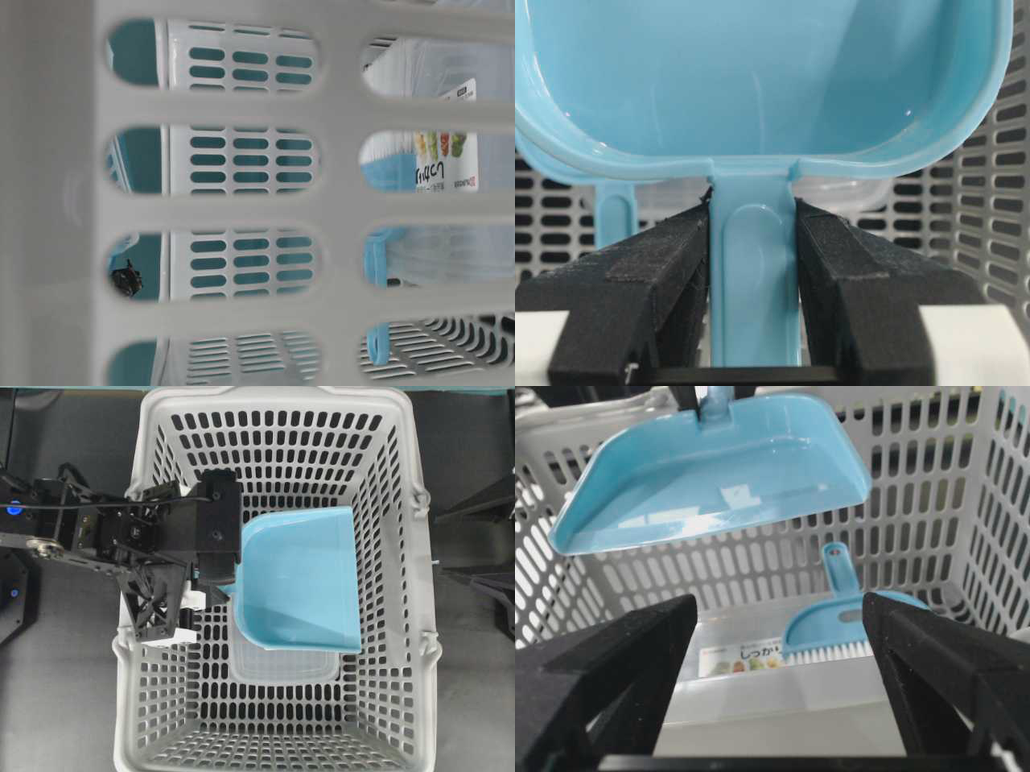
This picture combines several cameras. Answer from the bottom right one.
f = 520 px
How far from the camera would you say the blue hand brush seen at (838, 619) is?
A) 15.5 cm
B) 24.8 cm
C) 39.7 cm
C) 39.7 cm
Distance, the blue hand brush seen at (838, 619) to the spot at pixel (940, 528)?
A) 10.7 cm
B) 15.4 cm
B) 15.4 cm
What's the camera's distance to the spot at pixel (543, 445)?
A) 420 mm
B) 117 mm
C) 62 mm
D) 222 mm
A) 420 mm
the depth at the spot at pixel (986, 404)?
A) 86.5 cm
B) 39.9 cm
B) 39.9 cm
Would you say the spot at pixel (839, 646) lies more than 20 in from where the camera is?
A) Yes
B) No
B) No
